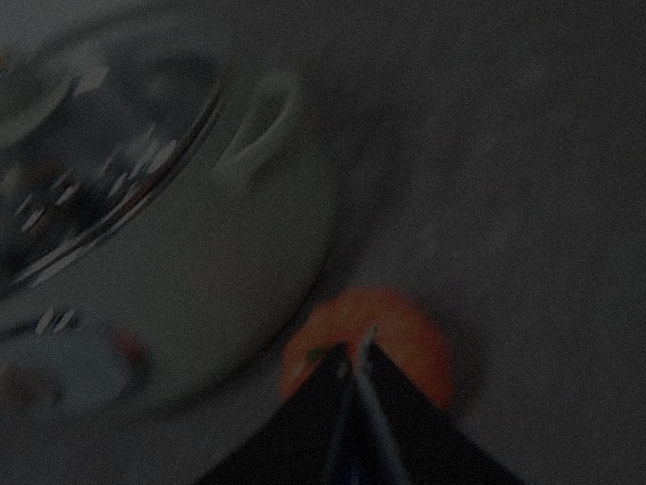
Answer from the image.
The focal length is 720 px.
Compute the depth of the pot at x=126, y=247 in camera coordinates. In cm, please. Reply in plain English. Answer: The pot at x=126, y=247 has a depth from the camera of 34.8 cm.
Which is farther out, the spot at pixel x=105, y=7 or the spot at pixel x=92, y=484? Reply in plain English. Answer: Out of the spot at pixel x=105, y=7 and the spot at pixel x=92, y=484, the one further from the camera is the spot at pixel x=105, y=7.
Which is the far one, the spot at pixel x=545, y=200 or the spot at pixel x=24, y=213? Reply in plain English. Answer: Between the spot at pixel x=545, y=200 and the spot at pixel x=24, y=213, the greater distance from the camera belongs to the spot at pixel x=24, y=213.
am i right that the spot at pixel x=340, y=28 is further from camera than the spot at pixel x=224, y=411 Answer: yes
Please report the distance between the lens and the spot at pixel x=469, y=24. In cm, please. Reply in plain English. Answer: The distance from the camera to the spot at pixel x=469, y=24 is 55.3 cm.
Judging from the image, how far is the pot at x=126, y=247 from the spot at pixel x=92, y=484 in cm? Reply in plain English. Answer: Between the pot at x=126, y=247 and the spot at pixel x=92, y=484, the distance is 17.2 cm.
